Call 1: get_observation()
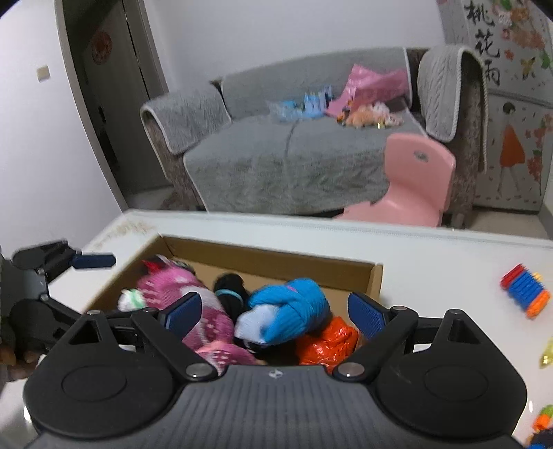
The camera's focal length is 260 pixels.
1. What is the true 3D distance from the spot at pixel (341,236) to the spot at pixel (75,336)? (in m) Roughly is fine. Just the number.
0.33
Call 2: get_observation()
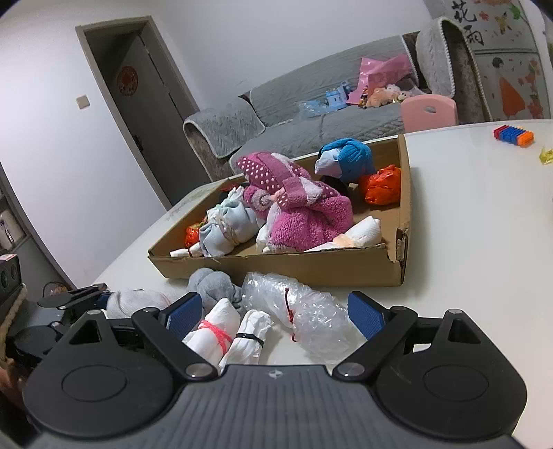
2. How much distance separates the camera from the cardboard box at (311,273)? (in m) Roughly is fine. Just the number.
0.19
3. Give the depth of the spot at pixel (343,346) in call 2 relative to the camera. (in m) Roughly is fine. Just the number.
0.15
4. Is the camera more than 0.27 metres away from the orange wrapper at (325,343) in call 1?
no
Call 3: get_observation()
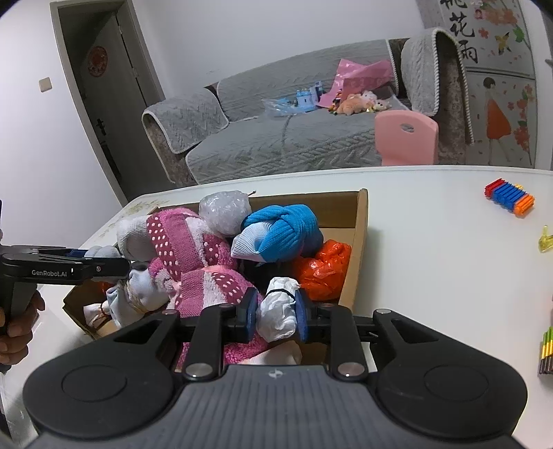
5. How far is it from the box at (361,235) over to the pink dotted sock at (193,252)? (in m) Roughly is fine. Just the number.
0.13
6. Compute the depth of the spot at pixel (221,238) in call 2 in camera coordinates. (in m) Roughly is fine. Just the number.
0.30
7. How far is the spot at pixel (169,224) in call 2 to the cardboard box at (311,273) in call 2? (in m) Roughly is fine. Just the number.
0.50
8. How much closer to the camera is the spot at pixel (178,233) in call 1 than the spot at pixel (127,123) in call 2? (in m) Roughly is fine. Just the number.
1.63
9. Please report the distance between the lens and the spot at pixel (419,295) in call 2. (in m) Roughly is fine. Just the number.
0.16
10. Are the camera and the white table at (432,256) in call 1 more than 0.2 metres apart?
yes
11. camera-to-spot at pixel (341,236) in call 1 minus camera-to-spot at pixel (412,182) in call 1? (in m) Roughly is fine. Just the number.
-0.31
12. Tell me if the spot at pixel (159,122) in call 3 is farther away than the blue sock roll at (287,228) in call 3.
yes
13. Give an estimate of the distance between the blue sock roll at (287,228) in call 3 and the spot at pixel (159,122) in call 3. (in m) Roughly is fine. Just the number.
1.27
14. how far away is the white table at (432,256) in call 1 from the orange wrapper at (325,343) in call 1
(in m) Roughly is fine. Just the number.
0.19
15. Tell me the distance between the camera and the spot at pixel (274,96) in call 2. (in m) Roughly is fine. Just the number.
1.57
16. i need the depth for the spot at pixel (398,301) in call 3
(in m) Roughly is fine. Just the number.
0.18
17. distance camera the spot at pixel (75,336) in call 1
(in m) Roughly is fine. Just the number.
0.06
